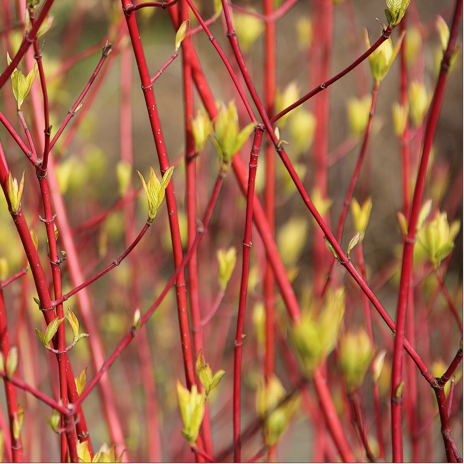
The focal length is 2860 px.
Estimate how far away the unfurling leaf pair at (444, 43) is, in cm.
135.5
